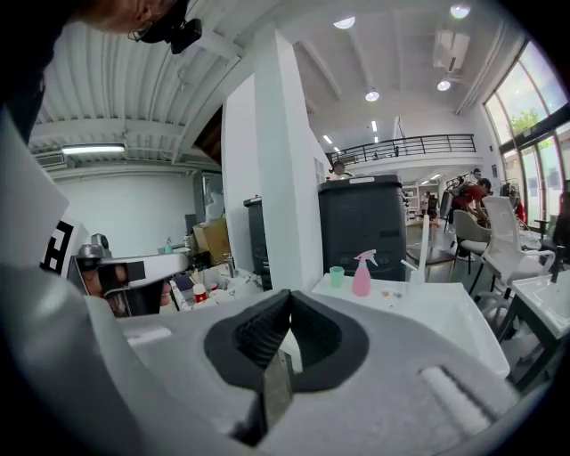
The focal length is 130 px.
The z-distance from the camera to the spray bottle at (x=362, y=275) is 532 millimeters.
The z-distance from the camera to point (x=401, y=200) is 638 millimeters.
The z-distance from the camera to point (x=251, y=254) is 1444 millimeters.
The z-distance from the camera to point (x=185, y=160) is 2555 millimeters.
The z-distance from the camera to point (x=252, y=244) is 1290 millimeters.
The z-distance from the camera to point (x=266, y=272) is 1223 millimeters.
